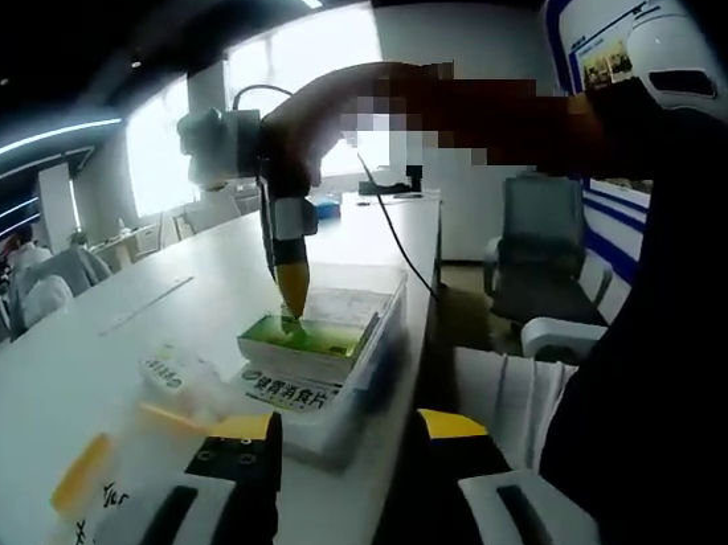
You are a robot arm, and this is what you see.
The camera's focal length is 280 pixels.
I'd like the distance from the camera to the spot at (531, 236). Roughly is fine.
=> roughly 1.14 metres
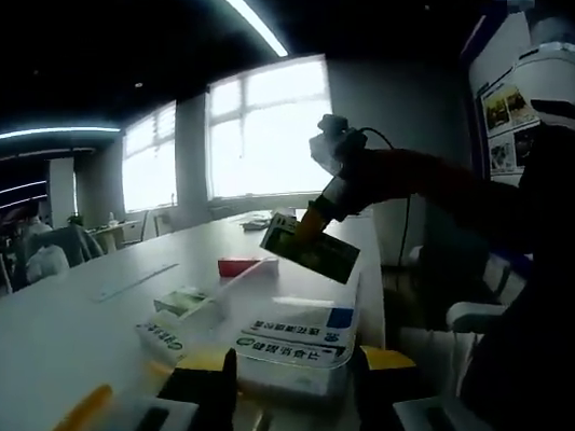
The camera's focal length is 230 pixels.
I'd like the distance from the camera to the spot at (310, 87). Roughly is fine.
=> roughly 2.39 metres
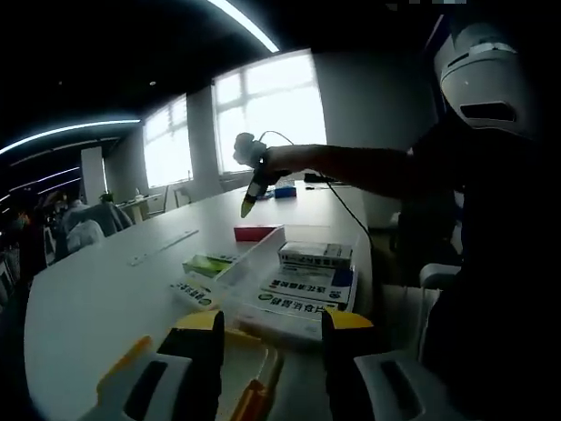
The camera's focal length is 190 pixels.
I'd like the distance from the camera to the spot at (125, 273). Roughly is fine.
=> roughly 0.37 metres
